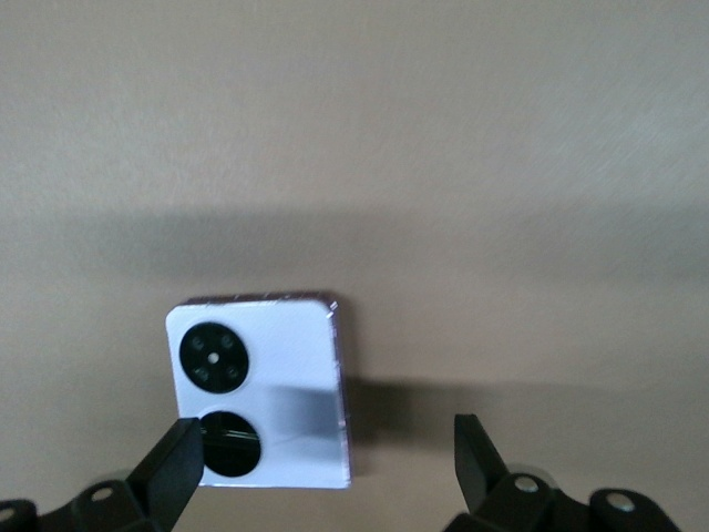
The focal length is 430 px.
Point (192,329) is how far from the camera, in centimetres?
Its depth is about 16.9cm.
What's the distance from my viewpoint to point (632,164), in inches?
Looks like 6.3in.
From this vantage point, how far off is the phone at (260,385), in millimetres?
Its depth is about 170mm.
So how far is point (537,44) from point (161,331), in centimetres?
That's roughly 20.0cm.
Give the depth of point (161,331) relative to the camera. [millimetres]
199mm from the camera.
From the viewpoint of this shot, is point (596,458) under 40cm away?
Yes
